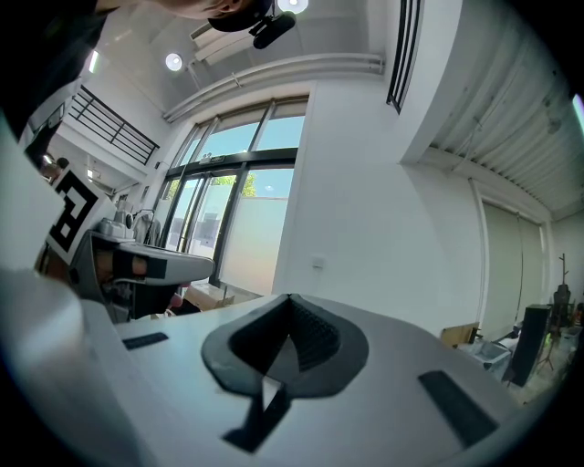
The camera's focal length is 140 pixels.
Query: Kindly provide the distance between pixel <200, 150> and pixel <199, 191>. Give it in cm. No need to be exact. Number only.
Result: 133
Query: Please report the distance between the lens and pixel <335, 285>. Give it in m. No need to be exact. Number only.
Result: 1.07
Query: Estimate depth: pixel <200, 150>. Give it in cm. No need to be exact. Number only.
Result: 263
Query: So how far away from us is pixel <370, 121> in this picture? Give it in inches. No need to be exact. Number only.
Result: 56
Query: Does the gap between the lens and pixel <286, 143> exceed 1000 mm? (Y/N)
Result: Y
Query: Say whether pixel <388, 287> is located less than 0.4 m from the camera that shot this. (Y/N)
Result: N
